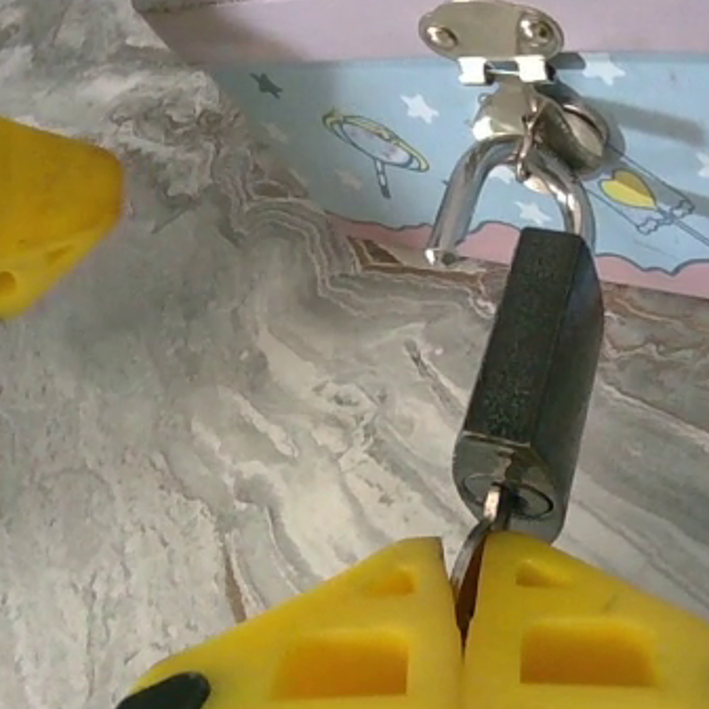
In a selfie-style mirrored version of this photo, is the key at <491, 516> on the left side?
Yes
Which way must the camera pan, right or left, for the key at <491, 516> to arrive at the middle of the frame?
Right
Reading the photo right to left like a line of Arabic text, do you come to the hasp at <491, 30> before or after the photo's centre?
Before
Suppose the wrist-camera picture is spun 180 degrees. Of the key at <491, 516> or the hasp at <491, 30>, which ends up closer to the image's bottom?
The hasp
